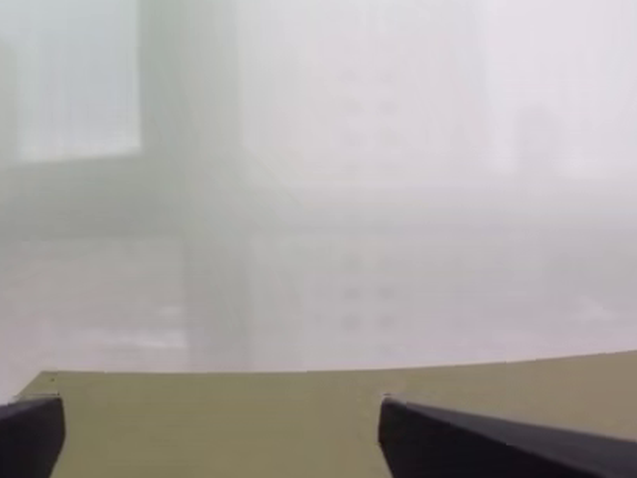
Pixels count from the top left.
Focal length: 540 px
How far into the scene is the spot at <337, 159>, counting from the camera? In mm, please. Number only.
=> 661
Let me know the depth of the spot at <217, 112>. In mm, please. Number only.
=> 640
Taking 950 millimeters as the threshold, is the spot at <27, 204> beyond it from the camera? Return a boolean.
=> false
